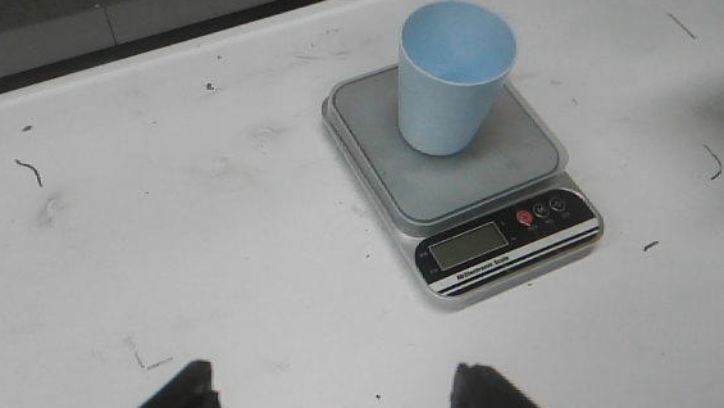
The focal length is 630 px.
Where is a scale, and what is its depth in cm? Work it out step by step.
Position in the image: (487, 217)
Endpoints: (381, 216), (541, 121)
Span in the image = √((541 − 381)² + (216 − 121)²) = 186 px
Physical span ≈ 14.6 cm
Distance = focal length × physical span / span in the image = 630 × 14.6 / 186 = 49.5 cm
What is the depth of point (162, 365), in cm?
40.8
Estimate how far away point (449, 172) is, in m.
0.451
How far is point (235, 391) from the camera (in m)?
0.401
